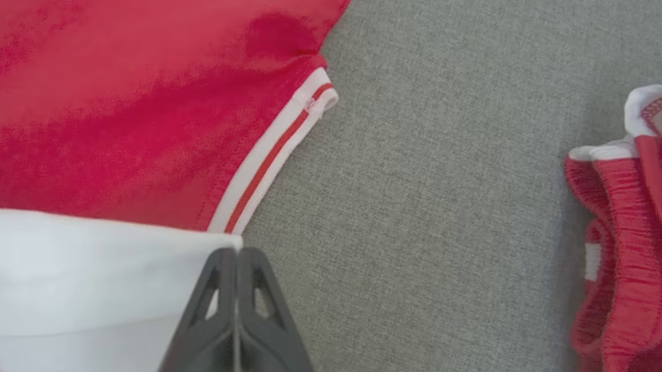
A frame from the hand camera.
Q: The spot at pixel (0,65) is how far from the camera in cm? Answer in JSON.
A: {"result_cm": 16.7}
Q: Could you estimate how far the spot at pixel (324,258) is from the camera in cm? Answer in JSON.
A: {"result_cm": 18.8}
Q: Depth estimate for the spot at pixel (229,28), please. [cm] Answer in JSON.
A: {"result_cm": 18.0}
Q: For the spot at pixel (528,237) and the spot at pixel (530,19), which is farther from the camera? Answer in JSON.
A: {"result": "spot at pixel (530,19)"}
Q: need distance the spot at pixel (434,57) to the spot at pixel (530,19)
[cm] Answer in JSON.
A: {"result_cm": 6.0}
